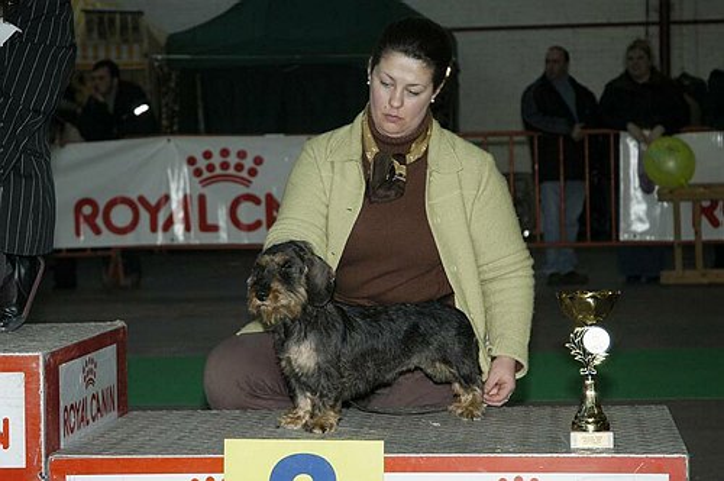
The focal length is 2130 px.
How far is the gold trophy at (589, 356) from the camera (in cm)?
411.3
